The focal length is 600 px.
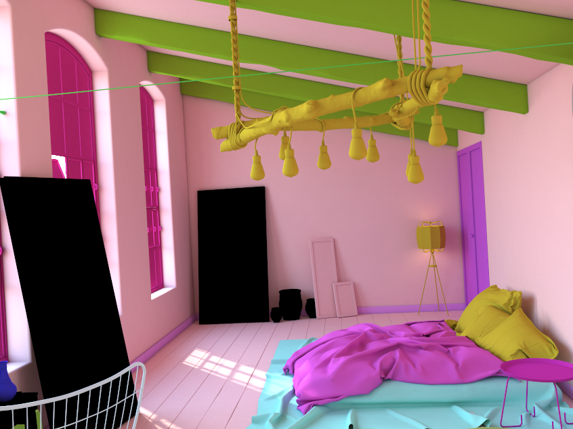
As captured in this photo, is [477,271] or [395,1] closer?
[395,1]

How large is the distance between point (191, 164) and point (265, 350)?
3783 millimetres

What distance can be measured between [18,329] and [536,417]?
427cm

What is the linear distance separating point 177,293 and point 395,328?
3756 mm

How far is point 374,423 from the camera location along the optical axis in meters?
5.01

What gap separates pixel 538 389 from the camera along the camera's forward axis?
5.28m

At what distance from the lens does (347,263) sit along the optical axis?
9978 millimetres

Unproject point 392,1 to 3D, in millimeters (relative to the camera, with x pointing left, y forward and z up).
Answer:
(-747, 4240, 1508)

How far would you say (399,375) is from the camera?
18.0 feet

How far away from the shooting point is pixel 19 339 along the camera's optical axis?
4819 mm

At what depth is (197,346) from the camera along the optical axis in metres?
8.21

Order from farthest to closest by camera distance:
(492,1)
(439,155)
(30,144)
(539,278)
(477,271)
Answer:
(439,155)
(477,271)
(539,278)
(30,144)
(492,1)

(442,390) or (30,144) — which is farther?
(442,390)

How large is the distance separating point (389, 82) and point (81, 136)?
4345 millimetres

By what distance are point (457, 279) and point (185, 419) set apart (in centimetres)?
585

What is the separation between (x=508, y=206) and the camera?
7.02 meters

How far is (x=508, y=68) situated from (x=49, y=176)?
170 inches

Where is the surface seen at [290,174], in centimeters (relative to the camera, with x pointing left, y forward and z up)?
(-3, 371, 25)

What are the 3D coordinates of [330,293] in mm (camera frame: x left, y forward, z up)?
(-722, 9828, -1286)

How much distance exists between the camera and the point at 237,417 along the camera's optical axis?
5.32 metres

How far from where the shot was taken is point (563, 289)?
5463 mm

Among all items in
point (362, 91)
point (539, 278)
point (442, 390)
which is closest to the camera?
point (362, 91)

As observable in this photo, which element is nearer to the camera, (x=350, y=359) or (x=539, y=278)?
(x=350, y=359)
